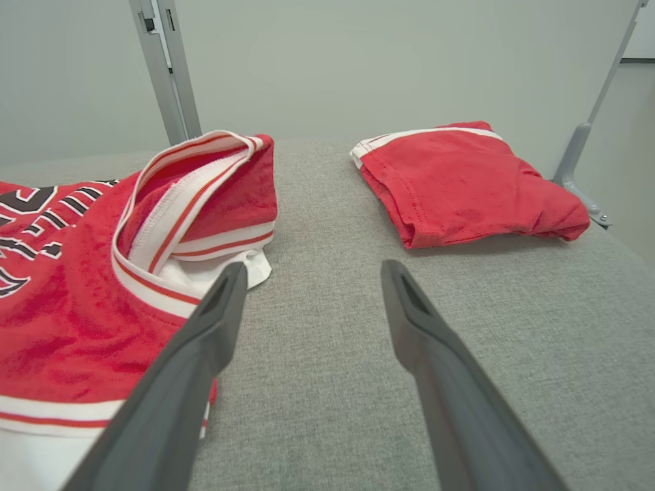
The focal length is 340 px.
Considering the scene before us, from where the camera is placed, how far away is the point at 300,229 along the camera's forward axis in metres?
0.27

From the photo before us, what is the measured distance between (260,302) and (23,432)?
12.8 centimetres

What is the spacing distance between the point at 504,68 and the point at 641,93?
2205 millimetres

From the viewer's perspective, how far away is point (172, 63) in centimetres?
63.6

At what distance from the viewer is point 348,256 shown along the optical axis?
0.815 ft

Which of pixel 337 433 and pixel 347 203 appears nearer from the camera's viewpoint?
pixel 337 433

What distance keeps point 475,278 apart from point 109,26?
73.3 centimetres

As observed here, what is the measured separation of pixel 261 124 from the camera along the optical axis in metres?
0.74

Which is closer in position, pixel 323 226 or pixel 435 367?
pixel 435 367

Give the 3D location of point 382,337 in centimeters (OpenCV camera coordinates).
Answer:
(3.1, 5.3, 20.0)

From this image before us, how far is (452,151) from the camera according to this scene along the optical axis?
0.923ft

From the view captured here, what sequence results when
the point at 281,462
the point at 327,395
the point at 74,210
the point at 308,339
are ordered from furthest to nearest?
the point at 74,210
the point at 308,339
the point at 327,395
the point at 281,462

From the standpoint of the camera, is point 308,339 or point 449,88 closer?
point 308,339

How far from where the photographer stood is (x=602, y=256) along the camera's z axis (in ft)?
0.88

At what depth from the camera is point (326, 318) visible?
20.6 centimetres

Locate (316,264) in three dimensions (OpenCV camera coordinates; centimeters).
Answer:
(-0.8, 1.4, 24.0)

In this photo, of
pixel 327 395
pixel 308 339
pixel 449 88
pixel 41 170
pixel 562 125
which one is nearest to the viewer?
pixel 327 395

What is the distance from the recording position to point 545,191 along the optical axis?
0.892 feet

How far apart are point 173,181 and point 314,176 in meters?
0.17

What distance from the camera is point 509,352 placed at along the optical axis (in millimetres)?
199

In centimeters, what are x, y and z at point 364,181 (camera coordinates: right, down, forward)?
(3.6, -6.4, 33.8)

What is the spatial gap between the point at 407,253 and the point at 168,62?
645mm

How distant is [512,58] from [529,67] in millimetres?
53
